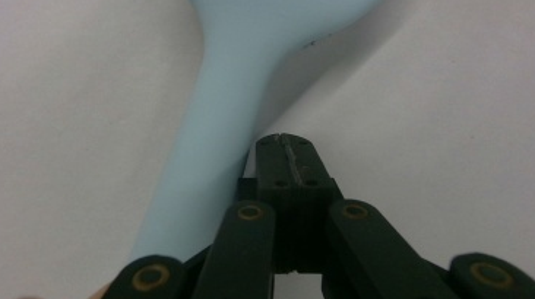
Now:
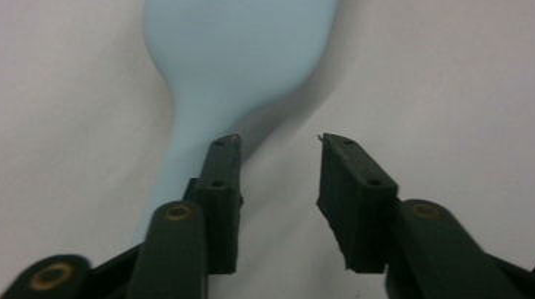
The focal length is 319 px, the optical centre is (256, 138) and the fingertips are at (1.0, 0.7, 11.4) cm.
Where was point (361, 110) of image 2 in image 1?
[430, 58]
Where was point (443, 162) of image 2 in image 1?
[528, 129]
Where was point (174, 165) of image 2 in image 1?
[202, 117]
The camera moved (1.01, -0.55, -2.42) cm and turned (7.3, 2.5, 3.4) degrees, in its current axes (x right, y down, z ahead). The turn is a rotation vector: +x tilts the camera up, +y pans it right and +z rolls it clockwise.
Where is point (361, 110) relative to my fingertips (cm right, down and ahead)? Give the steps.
Match in image 1: (430, 58)
Lens distortion: small
Corrected for the turn = (430, 58) rotated by (-7.3, -2.5, -3.4) degrees = (405, 92)
Parallax in x = 405 - 361 = 44 px
Pixels from centre = 405 - 256 = 149 px
Depth = (focal length · move right - pixels from centre · move ahead) / parallax = (319 · 1.01 - 149 · (-2.42)) / 44 = (322.19 - (-360.58)) / 44 = 682.77 / 44 = 15.5 cm
Right of the camera = (x - centre x) · depth / focal length = (361 - 256) · 15.5 / 319 = 5.1 cm
Down from the camera = (y - centre y) · depth / focal length = (110 - 138) · 15.5 / 319 = -1.4 cm
Offset = (right, down, depth) - fingertips = (5.1, -1.4, 15.5) - (1.0, 0.7, 11.4) = (4.1, -2.1, 4.1) cm
Between the fingers? no
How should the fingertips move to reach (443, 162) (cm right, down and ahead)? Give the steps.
Match in image 1: (528, 129)
Lens distortion: small
Corrected for the turn = (528, 129) rotated by (-7.3, -2.5, -3.4) degrees = (505, 154)
Parallax in x = 505 - 443 = 62 px
Pixels from centre = 505 - 256 = 249 px
Depth = (focal length · move right - pixels from centre · move ahead) / parallax = (319 · 1.01 - 249 · (-2.42)) / 62 = (322.19 - (-602.58)) / 62 = 924.77 / 62 = 14.9 cm
Right of the camera ≈ 8.9 cm
Down from the camera ≈ 1.1 cm
Offset = (right, down, depth) - fingertips = (8.9, 1.1, 14.9) - (1.0, 0.7, 11.4) = (7.9, 0.4, 3.5) cm
Between the fingers? no
